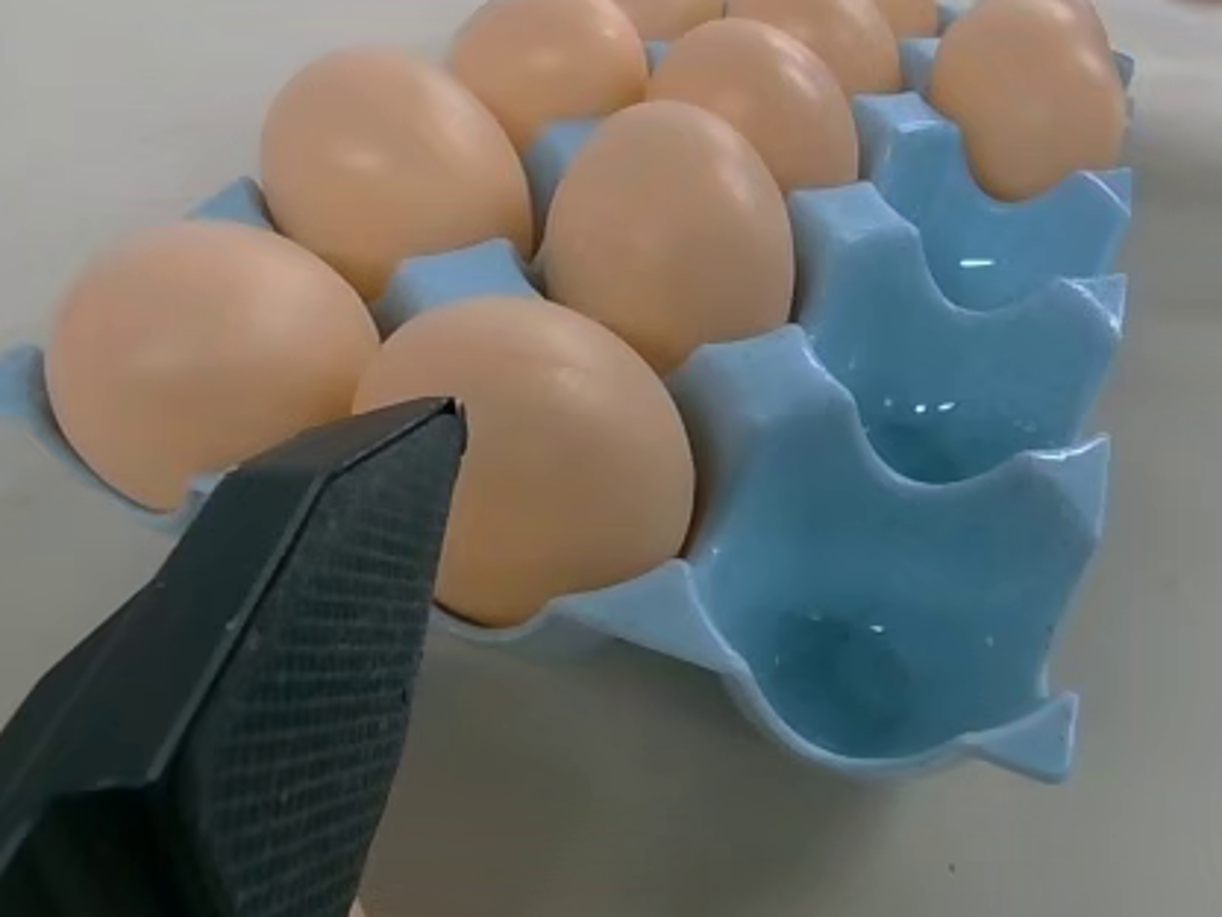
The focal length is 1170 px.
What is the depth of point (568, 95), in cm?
20.7
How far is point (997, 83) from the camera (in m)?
0.245
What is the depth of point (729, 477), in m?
0.154
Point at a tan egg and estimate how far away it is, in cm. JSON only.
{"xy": [207, 339], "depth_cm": 14.0}
